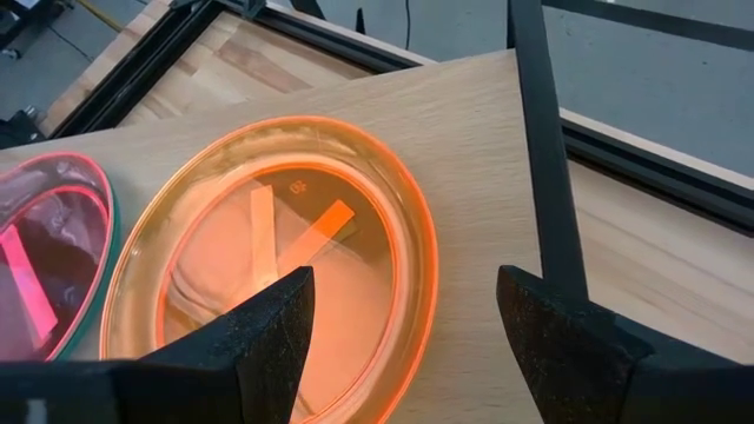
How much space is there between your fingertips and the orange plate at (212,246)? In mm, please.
about 127 mm
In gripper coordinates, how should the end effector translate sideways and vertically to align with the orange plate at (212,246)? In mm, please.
left: 94 mm; down: 29 mm
